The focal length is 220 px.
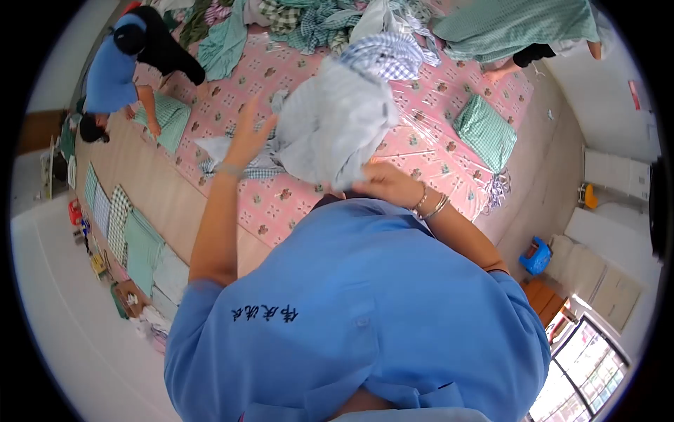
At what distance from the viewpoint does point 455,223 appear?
0.320m

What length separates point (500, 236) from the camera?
169.6cm

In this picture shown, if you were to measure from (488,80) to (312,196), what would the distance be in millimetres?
1626

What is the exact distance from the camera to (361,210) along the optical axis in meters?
0.406

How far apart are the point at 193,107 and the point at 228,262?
149.9cm

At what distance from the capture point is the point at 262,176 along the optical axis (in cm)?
129.9

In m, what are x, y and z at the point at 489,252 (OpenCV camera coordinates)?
(0.258, 0.071, 0.299)

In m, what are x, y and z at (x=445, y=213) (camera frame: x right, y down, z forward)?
(0.177, 0.004, 0.328)

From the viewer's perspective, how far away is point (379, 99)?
1.229ft

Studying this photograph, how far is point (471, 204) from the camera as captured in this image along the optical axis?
4.381ft

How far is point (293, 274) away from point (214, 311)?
98 mm

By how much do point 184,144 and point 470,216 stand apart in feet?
7.141

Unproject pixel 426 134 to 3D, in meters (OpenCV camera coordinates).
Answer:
(0.552, -0.491, 1.230)

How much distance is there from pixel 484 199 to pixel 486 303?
150.1 cm

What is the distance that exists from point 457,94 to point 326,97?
4.213 feet

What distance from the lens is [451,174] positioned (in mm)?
1281

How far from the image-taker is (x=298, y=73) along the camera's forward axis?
1.146 meters

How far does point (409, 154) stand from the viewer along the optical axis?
126.2 cm
